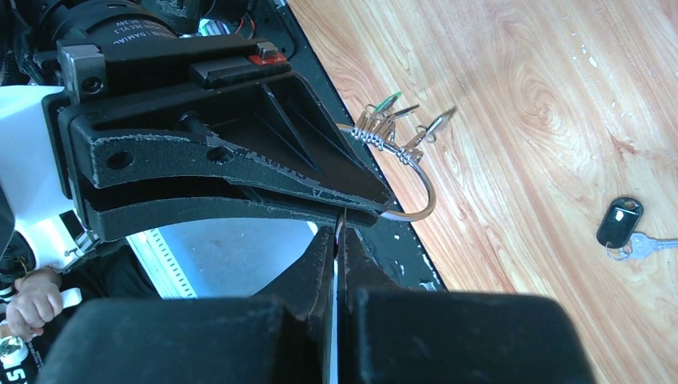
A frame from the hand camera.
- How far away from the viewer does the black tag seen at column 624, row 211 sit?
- around 0.287 meters
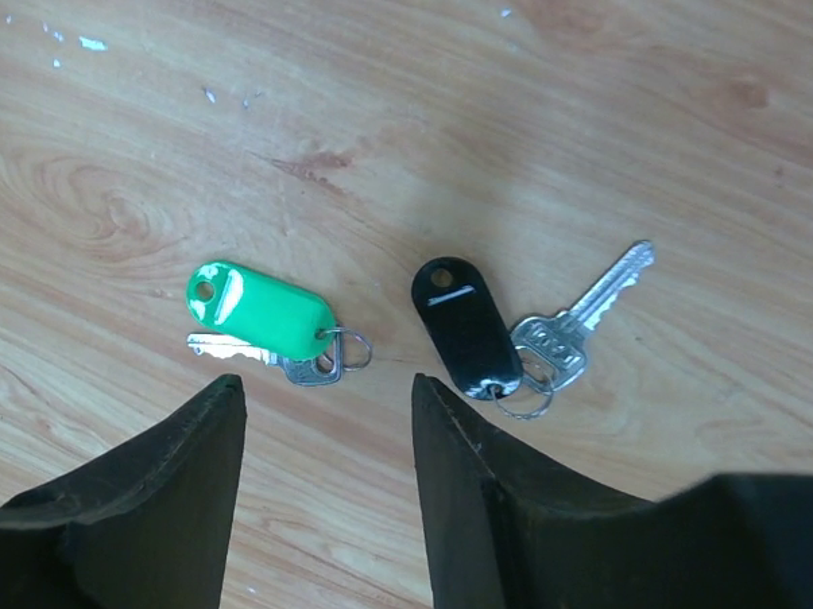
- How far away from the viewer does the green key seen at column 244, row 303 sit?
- around 0.180 meters
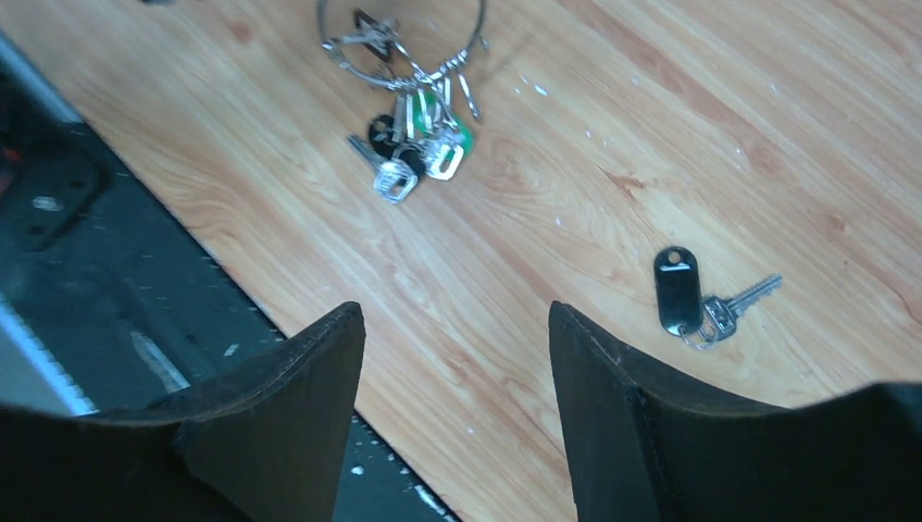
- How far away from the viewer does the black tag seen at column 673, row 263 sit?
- around 0.254 meters
